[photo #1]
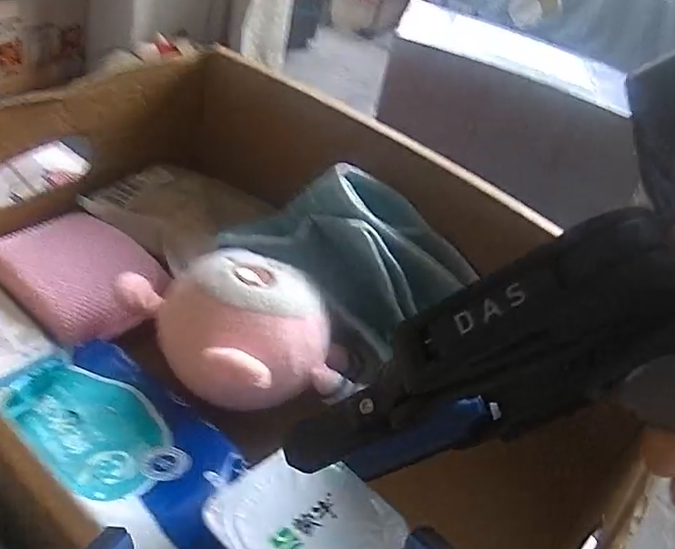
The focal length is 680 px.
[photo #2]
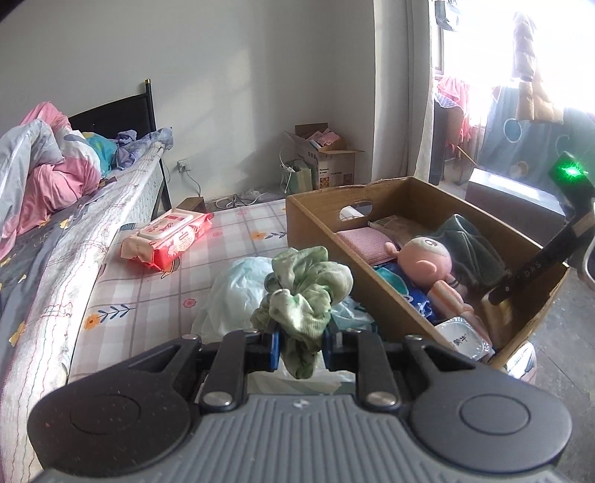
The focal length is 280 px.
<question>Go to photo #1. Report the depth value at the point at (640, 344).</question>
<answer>Somewhere near 18.6 cm.</answer>
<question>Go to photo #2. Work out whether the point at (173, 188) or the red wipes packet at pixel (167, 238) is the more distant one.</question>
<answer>The point at (173, 188) is further.</answer>
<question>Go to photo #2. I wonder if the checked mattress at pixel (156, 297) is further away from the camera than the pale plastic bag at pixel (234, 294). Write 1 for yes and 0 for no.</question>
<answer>1</answer>
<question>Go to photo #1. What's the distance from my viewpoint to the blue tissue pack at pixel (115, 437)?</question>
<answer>27.0 cm.</answer>
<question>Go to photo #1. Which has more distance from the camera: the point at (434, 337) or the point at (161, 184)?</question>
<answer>I'd go with the point at (161, 184).</answer>
